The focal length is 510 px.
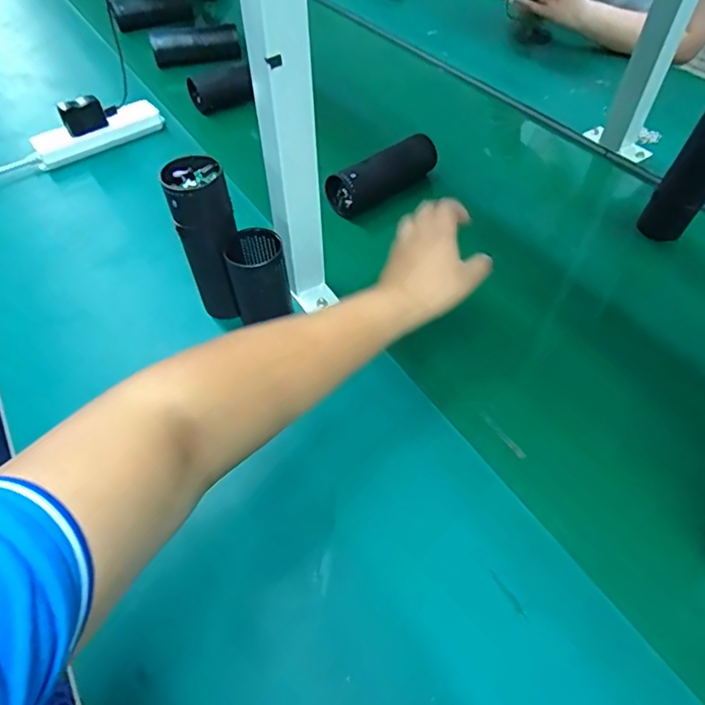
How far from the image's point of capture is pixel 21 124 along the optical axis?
2.881ft

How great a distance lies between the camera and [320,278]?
0.569m

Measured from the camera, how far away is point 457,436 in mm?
486

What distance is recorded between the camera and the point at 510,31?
107.0 cm

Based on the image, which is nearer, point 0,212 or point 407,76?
point 0,212

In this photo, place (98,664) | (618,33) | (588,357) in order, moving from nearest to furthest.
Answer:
1. (98,664)
2. (588,357)
3. (618,33)

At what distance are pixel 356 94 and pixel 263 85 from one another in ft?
3.388

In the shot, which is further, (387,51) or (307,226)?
(387,51)

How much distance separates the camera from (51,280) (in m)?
0.603

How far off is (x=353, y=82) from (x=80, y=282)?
39.59 inches

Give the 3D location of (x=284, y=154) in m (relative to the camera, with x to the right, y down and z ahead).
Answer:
(-0.060, -0.175, 0.450)

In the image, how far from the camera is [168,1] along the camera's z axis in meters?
1.109

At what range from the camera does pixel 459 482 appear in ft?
1.565

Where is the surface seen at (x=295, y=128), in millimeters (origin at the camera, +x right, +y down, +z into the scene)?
(-48, -190, 433)

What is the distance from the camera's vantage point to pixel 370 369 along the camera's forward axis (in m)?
0.491

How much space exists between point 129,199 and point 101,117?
0.523 feet

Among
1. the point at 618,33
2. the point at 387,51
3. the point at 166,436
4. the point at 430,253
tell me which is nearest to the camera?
the point at 166,436

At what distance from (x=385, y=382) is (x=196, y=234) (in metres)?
0.221

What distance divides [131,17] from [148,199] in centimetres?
67.1

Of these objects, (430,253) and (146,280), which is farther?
(146,280)

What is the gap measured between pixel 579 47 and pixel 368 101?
0.501m

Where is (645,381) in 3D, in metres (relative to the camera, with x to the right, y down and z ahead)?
(0.429, 0.043, 0.748)

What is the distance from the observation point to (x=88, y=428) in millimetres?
269
